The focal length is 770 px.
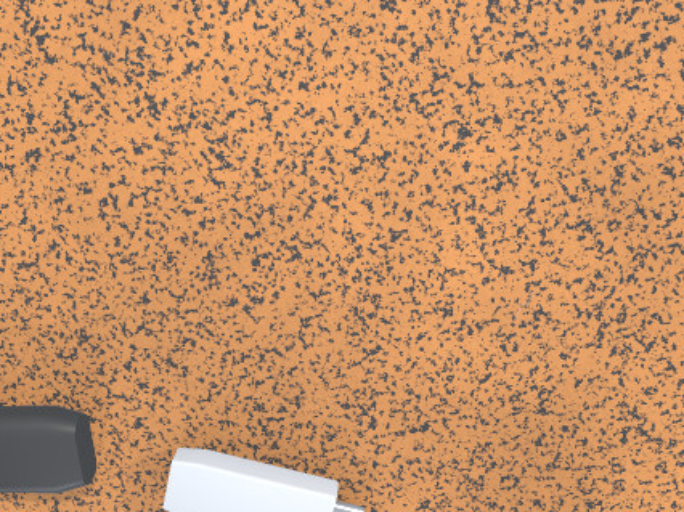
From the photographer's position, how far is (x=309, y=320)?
15.9 centimetres

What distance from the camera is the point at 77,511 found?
18.0 cm

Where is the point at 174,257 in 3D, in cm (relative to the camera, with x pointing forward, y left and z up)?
(15.7, 3.4, 0.0)

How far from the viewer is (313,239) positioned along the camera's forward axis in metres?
0.153

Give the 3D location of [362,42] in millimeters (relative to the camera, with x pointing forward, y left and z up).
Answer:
(140, -4, 38)

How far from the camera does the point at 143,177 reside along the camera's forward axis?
0.152 metres

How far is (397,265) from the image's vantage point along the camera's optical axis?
154mm

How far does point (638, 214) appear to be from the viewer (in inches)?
5.77

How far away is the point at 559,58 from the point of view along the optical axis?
13.8 cm

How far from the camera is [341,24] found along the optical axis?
0.139m
